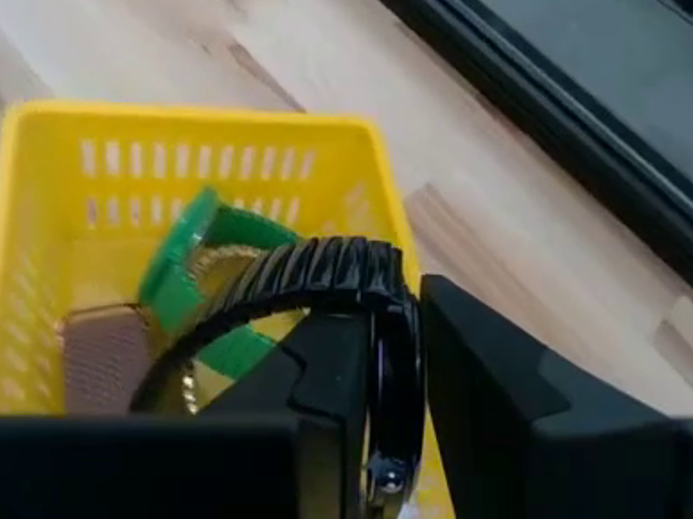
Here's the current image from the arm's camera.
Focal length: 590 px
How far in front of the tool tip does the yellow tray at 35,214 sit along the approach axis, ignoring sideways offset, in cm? 5.8cm.
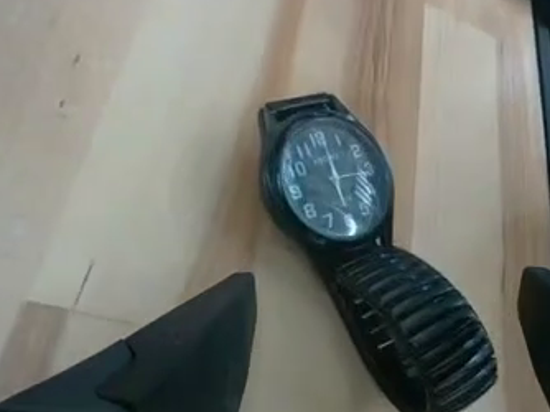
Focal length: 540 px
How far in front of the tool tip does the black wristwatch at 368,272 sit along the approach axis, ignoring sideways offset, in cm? 1.3cm.
